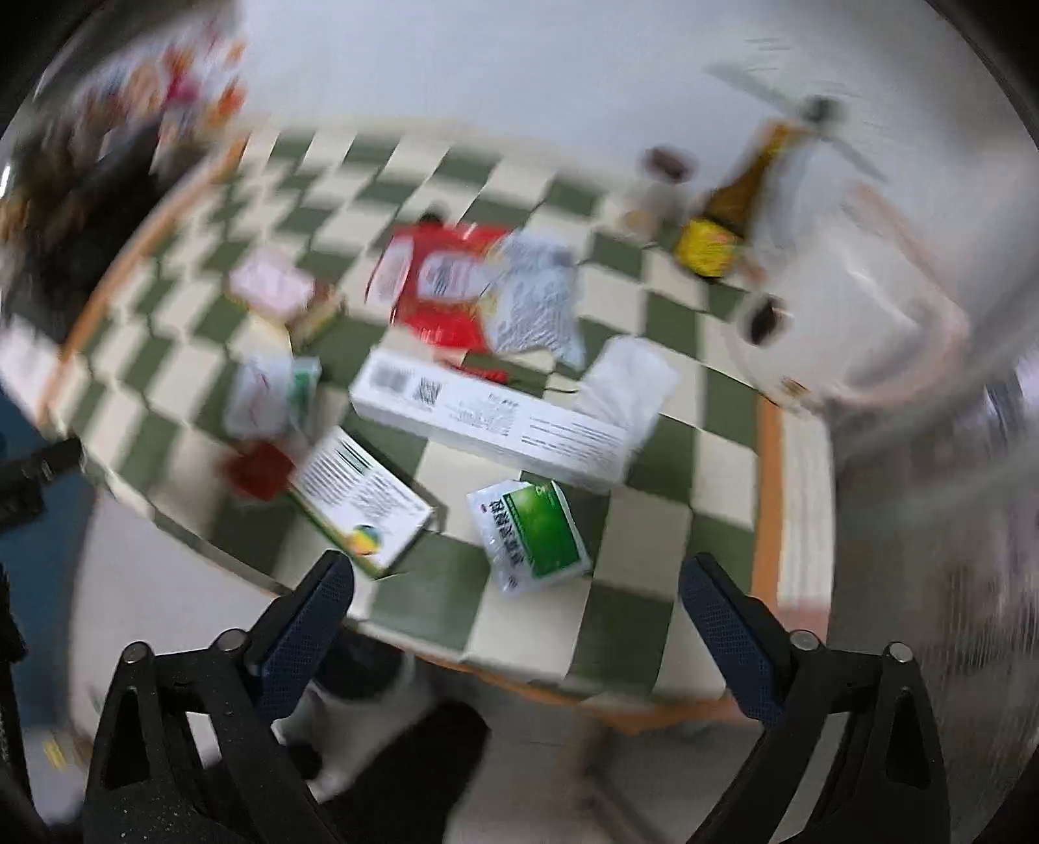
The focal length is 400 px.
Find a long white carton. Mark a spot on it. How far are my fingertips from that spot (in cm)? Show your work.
Where the fingertips would meet: pixel (518, 552), depth ~ 12.9 cm
Long white carton: pixel (445, 406), depth ~ 29.0 cm
Ahead = object depth - fingertip depth = 29.0 - 12.9 = 16.1 cm
Right of the fingertips ~ -5.2 cm
Down from the fingertips ~ -6.2 cm
Straight-line distance = sqrt(ahead**2 + right**2 + down**2) = sqrt(16.1**2 + (-5.2)**2 + (-6.2)**2) = 18.0 cm
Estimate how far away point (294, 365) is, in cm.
31.2
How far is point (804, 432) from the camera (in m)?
0.374
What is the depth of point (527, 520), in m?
0.295
